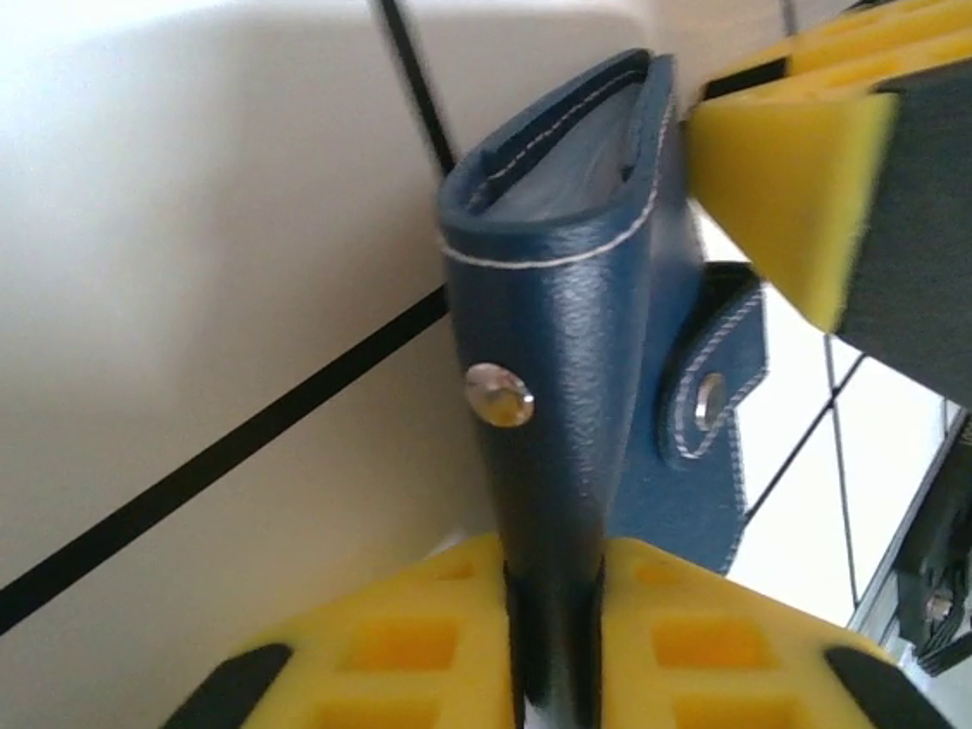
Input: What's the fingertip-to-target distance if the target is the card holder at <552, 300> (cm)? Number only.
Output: 5.4
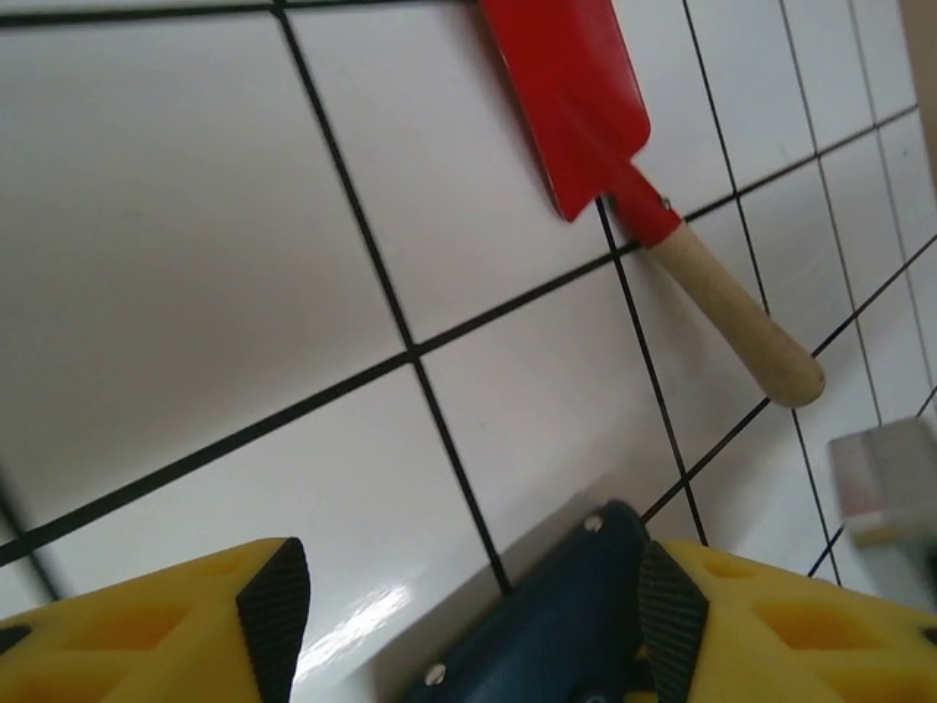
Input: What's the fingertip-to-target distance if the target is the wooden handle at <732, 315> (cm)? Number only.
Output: 17.1
